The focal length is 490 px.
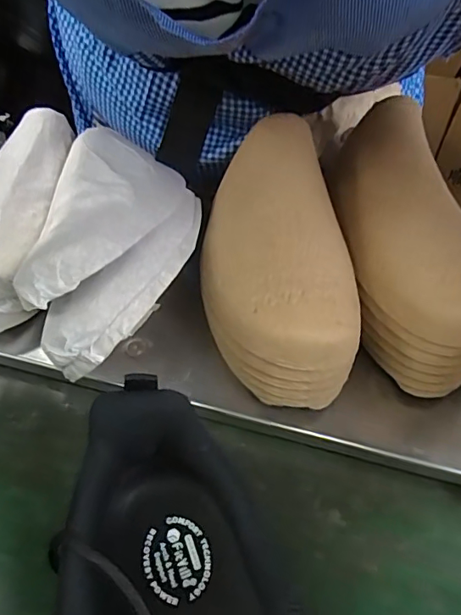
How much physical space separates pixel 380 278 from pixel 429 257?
0.105 feet

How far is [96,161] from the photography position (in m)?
0.36

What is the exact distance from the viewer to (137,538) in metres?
0.27

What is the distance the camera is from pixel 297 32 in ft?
0.84

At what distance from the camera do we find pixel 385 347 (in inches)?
13.15

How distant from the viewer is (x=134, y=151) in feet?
1.24

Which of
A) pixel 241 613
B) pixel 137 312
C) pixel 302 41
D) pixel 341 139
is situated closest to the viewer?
pixel 241 613

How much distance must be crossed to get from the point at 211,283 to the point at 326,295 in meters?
0.08

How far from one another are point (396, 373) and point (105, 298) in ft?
0.66

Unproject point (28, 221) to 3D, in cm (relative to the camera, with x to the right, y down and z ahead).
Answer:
(-14.8, -6.3, 35.9)

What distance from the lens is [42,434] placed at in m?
0.35

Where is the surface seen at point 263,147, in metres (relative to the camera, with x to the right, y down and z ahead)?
(0.023, -0.110, 0.337)

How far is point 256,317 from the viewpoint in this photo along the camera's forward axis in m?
0.30

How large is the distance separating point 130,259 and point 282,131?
135 mm

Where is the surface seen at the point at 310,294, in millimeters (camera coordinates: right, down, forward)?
(49, -8, 300)

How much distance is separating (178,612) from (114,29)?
29.4cm

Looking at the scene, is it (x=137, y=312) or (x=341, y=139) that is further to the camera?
(x=341, y=139)

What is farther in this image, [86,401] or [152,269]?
[86,401]

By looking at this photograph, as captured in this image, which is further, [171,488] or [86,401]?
[86,401]

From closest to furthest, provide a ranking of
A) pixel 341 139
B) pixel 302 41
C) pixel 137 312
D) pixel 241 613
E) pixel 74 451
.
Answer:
pixel 241 613 < pixel 302 41 < pixel 137 312 < pixel 74 451 < pixel 341 139

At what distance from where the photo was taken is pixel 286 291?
11.85 inches

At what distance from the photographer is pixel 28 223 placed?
35.9 centimetres
